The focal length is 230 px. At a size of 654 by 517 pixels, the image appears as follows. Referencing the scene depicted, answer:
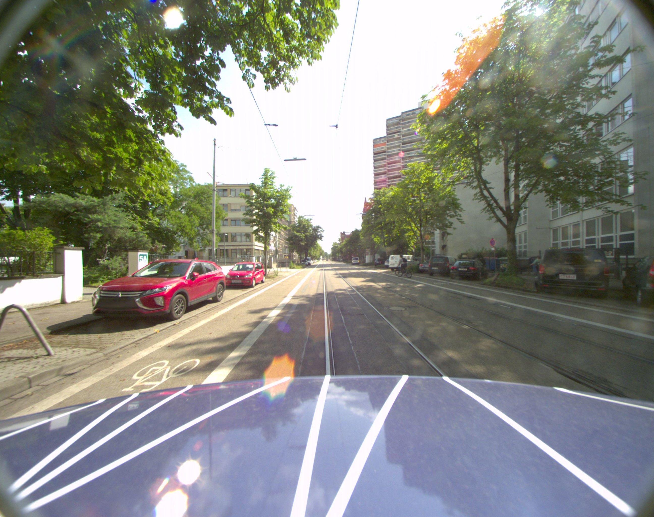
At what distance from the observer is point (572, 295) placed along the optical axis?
9885 mm

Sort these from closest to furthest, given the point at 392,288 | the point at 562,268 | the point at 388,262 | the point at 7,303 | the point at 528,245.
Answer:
the point at 7,303 < the point at 562,268 < the point at 392,288 < the point at 528,245 < the point at 388,262

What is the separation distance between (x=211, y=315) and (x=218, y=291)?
1674mm

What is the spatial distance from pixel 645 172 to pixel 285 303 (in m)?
20.9

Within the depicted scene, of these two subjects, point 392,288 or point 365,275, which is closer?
point 392,288

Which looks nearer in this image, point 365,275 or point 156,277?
point 156,277

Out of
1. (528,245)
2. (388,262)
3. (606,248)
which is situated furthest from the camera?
(388,262)

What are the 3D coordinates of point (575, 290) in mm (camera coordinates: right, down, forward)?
(9177, 1100, 8537)

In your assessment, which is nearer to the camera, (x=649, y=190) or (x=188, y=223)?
(x=649, y=190)

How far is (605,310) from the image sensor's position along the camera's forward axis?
272 inches

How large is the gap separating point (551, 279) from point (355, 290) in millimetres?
7840

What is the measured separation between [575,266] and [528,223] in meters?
19.6

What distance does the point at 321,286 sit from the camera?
1365 centimetres

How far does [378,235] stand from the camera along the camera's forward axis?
42.7 m

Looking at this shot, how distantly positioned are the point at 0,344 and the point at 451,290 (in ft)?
46.8

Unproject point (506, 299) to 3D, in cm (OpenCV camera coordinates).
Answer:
(709, 151, 917)

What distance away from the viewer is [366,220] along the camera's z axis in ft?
131

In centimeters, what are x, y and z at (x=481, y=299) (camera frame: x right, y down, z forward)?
(612, 151, 917)

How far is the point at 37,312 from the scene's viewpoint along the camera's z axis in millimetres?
7044

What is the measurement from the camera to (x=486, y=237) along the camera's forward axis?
3118cm

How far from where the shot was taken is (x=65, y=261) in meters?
7.78

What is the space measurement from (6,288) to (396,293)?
12.9 meters

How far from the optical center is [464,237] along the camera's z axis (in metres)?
32.3
